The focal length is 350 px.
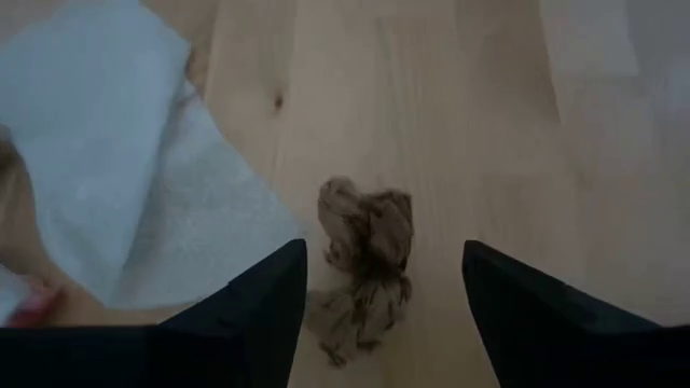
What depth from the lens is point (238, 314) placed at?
6.3 cm

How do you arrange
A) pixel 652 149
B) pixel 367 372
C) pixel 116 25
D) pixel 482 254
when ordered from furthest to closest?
1. pixel 116 25
2. pixel 652 149
3. pixel 367 372
4. pixel 482 254

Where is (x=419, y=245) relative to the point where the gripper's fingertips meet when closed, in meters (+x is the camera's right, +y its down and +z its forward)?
(0.020, 0.002, 0.038)

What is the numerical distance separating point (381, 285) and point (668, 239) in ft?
0.403

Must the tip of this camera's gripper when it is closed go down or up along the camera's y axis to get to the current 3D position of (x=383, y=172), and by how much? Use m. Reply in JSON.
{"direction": "up", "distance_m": 0.029}

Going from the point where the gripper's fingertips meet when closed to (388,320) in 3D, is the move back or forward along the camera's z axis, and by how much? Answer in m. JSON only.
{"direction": "forward", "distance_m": 0.028}

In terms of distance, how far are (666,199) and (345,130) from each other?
144 millimetres

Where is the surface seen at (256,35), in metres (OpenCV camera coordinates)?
(-0.048, -0.084, 0.182)

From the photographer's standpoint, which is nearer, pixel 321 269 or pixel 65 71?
pixel 321 269

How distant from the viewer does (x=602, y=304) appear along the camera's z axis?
65 mm

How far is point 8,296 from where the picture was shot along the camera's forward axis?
12.7 centimetres

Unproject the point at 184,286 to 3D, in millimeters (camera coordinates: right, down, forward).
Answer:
(-66, 37, 141)

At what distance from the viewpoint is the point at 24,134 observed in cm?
16.0

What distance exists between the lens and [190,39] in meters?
0.182

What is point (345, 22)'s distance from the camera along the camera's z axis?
7.20 inches

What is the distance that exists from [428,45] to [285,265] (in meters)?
0.142

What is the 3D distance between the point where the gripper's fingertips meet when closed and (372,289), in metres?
0.035

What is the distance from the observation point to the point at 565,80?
169mm

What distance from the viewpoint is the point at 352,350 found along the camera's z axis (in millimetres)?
135

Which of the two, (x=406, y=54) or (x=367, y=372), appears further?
(x=406, y=54)

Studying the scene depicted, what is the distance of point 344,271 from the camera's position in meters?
0.144

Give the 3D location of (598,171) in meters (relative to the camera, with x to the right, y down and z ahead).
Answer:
(0.112, -0.011, 0.155)

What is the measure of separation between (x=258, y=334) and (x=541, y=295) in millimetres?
55

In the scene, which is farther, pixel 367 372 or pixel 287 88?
pixel 287 88

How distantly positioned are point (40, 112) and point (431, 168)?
185 mm

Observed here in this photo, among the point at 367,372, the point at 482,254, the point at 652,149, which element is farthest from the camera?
the point at 652,149

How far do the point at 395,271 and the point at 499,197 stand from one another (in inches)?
2.23
